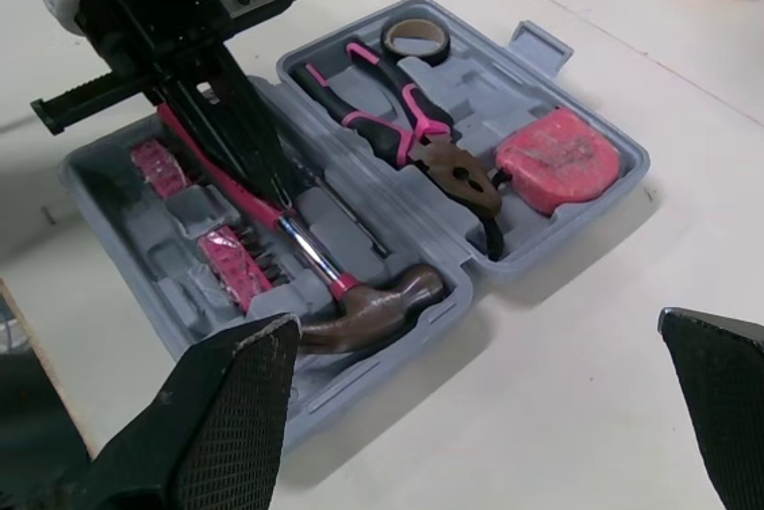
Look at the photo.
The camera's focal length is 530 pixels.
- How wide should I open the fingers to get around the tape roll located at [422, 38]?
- approx. 0.044 meters
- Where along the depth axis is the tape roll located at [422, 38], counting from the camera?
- approx. 0.345 meters
